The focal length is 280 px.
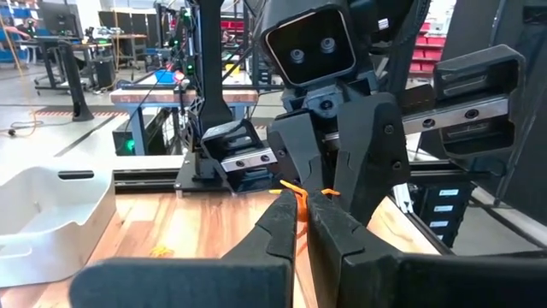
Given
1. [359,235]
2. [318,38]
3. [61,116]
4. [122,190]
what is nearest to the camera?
[359,235]

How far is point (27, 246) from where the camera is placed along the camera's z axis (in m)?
0.317

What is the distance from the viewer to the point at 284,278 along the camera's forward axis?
0.113 feet

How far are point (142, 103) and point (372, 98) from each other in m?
1.600

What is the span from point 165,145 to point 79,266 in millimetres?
2006

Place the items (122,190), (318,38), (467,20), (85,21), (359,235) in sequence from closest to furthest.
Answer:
(359,235), (318,38), (122,190), (467,20), (85,21)

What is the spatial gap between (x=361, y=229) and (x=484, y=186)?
8.460ft

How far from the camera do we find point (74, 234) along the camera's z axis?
34.7 cm

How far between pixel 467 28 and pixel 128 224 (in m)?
2.631

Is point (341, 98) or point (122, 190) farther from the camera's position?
point (122, 190)

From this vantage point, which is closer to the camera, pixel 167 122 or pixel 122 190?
pixel 122 190

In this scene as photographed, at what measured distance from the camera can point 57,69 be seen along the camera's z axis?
15.262 feet

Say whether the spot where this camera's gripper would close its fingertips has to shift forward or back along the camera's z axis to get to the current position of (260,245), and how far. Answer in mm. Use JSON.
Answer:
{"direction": "back", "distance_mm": 46}

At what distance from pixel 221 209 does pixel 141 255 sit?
0.154 m

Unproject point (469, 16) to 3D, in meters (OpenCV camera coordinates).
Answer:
(1.486, -1.067, 2.094)

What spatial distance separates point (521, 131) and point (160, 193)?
2251 mm

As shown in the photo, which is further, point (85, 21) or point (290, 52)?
point (85, 21)

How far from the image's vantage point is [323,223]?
0.076m

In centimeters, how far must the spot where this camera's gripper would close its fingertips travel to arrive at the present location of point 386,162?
6.5

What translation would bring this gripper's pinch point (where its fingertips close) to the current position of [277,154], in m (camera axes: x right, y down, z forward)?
(-0.009, -0.020, 0.061)

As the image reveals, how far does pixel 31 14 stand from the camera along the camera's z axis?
4.146 m

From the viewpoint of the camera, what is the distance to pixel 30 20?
161.41 inches

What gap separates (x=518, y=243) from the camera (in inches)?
64.65

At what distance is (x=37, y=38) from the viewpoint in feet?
13.597

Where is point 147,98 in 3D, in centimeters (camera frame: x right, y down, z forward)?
(-70.1, -31.5, 151.0)

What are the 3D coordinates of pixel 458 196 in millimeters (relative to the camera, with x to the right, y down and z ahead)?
(415, 90, 622)

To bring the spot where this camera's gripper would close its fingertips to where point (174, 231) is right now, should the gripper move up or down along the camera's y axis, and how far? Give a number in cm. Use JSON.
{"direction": "down", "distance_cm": 10.3}
